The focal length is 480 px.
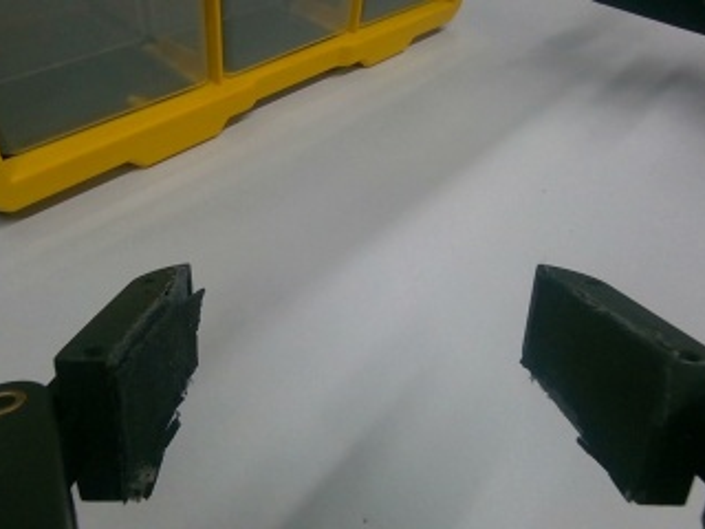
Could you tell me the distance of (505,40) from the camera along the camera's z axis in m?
0.425

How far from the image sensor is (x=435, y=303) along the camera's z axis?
0.218 m

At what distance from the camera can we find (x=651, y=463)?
7.2 centimetres

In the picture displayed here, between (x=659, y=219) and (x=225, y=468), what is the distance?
0.884 feet

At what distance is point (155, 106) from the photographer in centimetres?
24.4

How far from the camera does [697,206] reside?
299 millimetres

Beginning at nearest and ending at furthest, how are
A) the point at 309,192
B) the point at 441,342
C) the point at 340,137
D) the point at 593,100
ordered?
the point at 441,342, the point at 309,192, the point at 340,137, the point at 593,100

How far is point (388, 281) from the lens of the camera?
22.2 centimetres

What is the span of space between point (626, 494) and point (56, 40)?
0.238 metres

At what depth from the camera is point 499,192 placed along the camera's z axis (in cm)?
27.9

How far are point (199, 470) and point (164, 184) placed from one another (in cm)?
15.0

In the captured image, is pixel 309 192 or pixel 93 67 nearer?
pixel 93 67

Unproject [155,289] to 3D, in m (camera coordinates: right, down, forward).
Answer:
(-0.036, 0.005, 0.084)

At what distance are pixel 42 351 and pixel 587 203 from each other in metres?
0.283

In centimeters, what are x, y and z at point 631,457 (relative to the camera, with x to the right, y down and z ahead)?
(4.2, 2.9, 7.5)

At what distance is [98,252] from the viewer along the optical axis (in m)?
0.207

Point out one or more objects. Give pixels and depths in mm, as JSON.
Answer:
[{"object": "organiser", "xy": [76, 104], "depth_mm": 212}]

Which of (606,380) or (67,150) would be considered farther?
(67,150)
